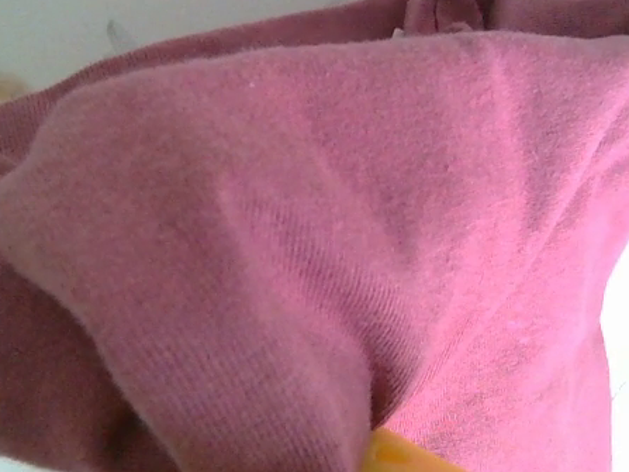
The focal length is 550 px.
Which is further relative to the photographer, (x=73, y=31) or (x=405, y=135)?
(x=73, y=31)

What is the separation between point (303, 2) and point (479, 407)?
0.373 ft

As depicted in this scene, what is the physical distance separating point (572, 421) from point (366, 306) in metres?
0.135

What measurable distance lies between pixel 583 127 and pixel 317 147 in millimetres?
59

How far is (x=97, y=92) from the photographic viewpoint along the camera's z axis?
58 mm

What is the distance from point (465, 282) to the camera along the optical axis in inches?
3.41

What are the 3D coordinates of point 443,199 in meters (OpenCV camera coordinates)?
(0.019, -0.005, 0.079)

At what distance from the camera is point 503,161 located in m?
0.088

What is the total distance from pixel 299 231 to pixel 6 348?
0.119 feet

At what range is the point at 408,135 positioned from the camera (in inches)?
3.00

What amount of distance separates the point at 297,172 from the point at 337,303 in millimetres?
16

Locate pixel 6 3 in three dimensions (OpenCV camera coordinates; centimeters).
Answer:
(-6.9, -5.2, 12.3)

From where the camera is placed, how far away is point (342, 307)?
65 mm

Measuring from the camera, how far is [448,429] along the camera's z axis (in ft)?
0.436

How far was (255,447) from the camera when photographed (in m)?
0.051

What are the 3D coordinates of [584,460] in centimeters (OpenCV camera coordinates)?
(9.4, 7.8, 18.6)

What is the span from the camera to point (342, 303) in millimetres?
65

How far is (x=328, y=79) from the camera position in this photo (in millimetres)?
71

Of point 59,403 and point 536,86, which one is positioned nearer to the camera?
point 59,403

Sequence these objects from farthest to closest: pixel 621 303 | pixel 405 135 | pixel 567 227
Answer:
pixel 621 303 > pixel 567 227 > pixel 405 135

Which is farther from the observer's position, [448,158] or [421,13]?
[421,13]

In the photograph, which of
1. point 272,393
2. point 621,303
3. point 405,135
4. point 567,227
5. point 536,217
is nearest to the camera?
point 272,393
